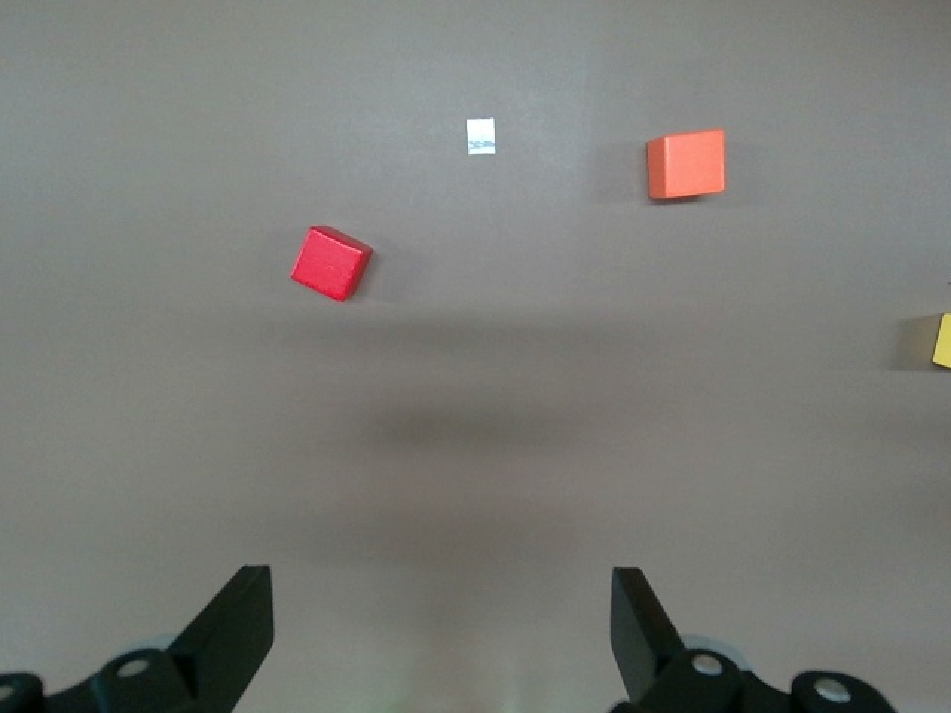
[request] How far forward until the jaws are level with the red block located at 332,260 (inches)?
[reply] It's 13.0 inches.
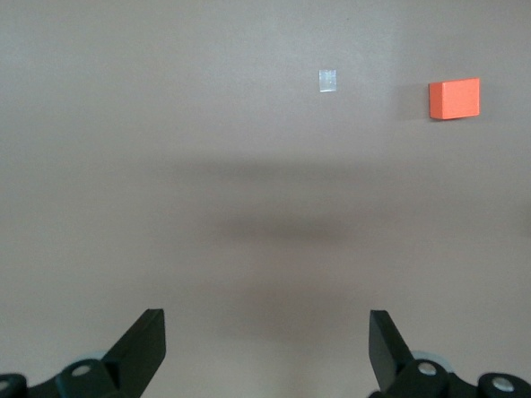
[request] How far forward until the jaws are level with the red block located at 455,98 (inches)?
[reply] It's 12.2 inches.
